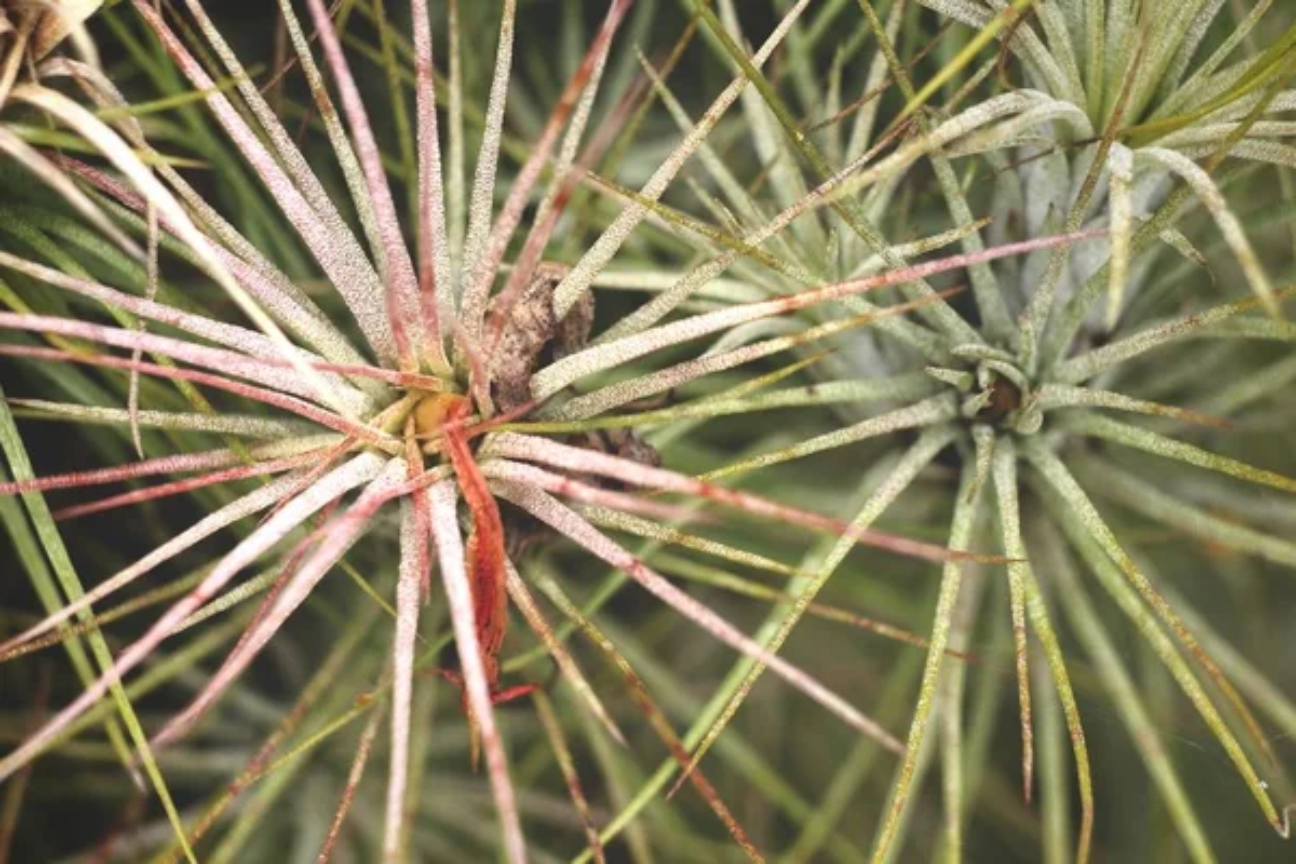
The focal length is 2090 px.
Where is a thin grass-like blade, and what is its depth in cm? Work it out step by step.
Location: (683, 603)
Edge pixels: (497, 482), (899, 750)
Apparent span = sqrt((899 - 497)^2 + (750 - 482)^2) = 483 px
Physical span: about 6.5 cm
Distance = focal length * physical span / apparent span = 2090 * 6.5 / 483 = 28.1 cm
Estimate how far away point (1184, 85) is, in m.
0.301
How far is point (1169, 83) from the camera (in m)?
0.303
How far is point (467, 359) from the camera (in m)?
0.287
